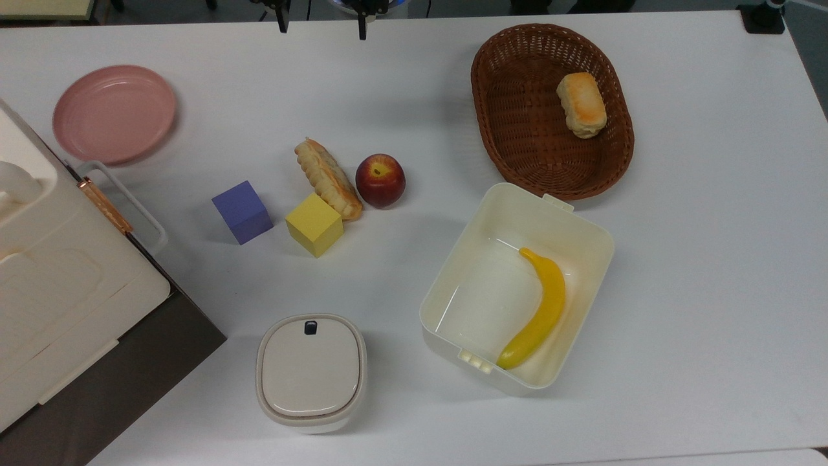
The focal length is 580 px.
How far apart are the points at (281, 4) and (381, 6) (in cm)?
11.5
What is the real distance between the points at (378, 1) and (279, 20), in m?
0.123
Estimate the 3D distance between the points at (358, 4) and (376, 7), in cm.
1.9
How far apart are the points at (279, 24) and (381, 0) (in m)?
0.129
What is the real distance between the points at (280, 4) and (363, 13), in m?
0.094
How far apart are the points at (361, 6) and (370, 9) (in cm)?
1.3
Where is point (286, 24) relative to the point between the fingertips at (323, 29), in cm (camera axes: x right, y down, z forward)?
-4.3, -0.3, -0.7
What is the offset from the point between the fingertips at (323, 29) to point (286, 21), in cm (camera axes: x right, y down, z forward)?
-4.2, -0.8, -0.4
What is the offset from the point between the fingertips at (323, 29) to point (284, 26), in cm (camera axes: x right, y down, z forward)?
-4.4, 0.1, -1.2
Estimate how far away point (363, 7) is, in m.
0.629
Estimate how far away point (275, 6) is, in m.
0.638
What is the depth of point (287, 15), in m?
0.672
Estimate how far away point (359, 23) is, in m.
0.651
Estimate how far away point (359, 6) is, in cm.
62.6
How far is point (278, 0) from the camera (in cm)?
62.9
